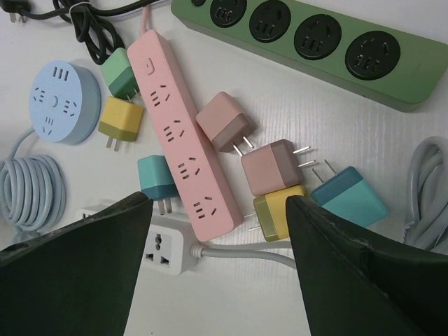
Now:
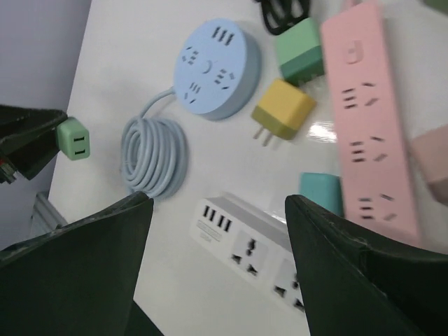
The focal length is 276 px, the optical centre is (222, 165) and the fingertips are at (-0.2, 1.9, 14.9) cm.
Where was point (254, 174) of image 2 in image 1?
[116, 176]
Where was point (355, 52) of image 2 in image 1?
[150, 66]
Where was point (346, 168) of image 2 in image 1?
[165, 148]
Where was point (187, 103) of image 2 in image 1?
[46, 135]
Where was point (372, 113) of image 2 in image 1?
[169, 105]
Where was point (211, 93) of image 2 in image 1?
[62, 122]
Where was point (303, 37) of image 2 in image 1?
[118, 62]
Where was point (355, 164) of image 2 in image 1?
[169, 142]
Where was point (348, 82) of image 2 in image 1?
[151, 87]
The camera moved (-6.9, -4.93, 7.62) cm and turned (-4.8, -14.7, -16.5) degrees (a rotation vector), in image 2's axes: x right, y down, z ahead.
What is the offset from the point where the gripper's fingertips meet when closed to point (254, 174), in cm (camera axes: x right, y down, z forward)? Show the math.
Same point in image 1: (116, 176)
Lens distortion: small
Corrected for the turn = (116, 176) rotated by (4.8, 14.7, 16.5) degrees = (195, 134)
Disparity in x = 195 - 254 = -59 px
Pixels from centre = 195 - 222 = -27 px
Depth = (focal length · move right - pixels from centre · move ahead) / disparity = (276 · (-6.9) - (-27) · 7.62) / (-59) = (-1904.4 - (-205.74)) / (-59) = -1698.66 / (-59) = 28.8 cm
Right of the camera = (x - centre x) · depth / focal length = (254 - 222) · 28.8 / 276 = 3.3 cm
Down from the camera = (y - centre y) · depth / focal length = (174 - 165) · 28.8 / 276 = 0.9 cm
Offset = (right, down, depth) - fingertips = (3.3, 0.9, 28.8) - (-0.2, 1.9, 14.9) = (3.5, -1.0, 13.9) cm
Between the fingers? no
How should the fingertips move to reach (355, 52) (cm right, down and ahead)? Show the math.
Same point in image 1: (150, 66)
Lens distortion: small
Corrected for the turn = (150, 66) rotated by (4.8, 14.7, 16.5) degrees = (255, 35)
Disparity in x = 255 - 355 = -100 px
Pixels from centre = 255 - 222 = 33 px
Depth = (focal length · move right - pixels from centre · move ahead) / disparity = (276 · (-6.9) - 33 · 7.62) / (-100) = (-1904.4 - 251.46) / (-100) = -2155.86 / (-100) = 21.6 cm
Right of the camera ≈ 10.5 cm
Down from the camera ≈ -8.9 cm
Offset = (right, down, depth) - fingertips = (10.5, -8.9, 21.6) - (-0.2, 1.9, 14.9) = (10.7, -10.8, 6.7) cm
Between the fingers? no
